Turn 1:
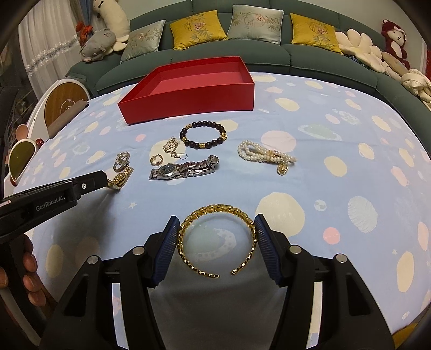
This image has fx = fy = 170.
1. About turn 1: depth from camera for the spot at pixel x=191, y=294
10.6 centimeters from the camera.
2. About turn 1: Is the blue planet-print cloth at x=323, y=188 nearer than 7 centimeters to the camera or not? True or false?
False
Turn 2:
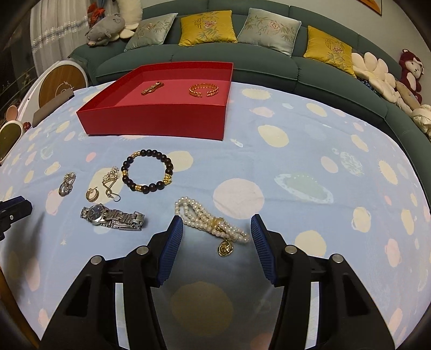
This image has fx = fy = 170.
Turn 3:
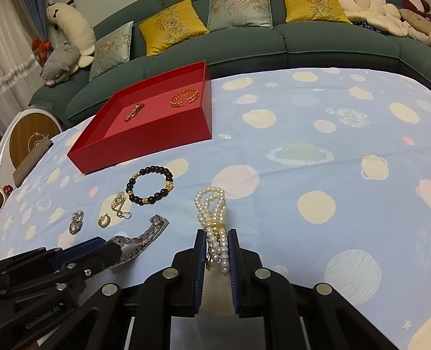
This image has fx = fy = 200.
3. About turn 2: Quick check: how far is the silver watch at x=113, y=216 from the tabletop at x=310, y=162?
The distance is about 23.1 centimeters.
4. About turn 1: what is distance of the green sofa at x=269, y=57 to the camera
Around 71.8 centimeters.
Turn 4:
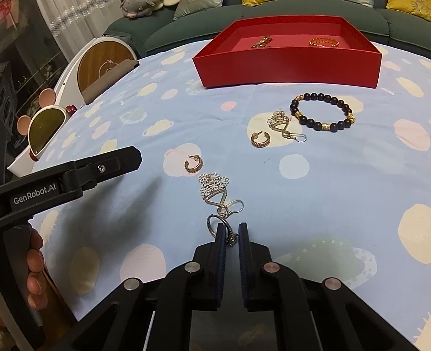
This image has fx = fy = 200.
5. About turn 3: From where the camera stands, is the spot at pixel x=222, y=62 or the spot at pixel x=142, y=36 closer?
the spot at pixel x=222, y=62
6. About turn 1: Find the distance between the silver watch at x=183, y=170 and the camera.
About 18.6 centimeters.
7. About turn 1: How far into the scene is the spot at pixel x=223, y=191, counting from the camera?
Depth: 16.7 centimeters.
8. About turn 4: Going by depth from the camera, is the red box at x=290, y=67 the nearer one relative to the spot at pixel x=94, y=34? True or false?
True
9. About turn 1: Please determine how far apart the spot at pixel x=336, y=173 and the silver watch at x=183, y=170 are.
About 18.3 centimeters, straight-line.
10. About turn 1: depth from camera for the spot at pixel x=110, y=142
Maybe 25.4 centimeters.
